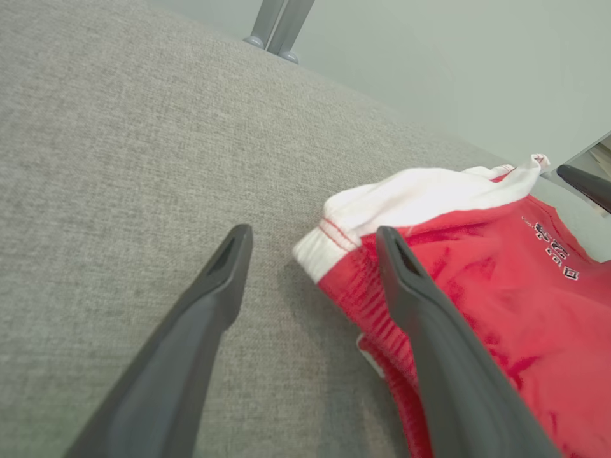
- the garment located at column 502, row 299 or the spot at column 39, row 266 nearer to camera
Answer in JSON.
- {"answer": "spot at column 39, row 266"}
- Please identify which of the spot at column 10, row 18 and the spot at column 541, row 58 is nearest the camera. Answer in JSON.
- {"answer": "spot at column 10, row 18"}
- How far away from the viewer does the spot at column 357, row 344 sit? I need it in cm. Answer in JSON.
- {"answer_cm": 11.9}
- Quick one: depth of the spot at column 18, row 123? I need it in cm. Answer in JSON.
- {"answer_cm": 10.6}
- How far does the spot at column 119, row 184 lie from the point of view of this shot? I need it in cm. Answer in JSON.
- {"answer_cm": 11.1}
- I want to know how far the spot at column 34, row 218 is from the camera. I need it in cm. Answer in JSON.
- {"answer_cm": 9.2}
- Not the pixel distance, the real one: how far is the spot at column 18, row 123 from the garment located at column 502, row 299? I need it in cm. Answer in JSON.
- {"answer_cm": 21.9}
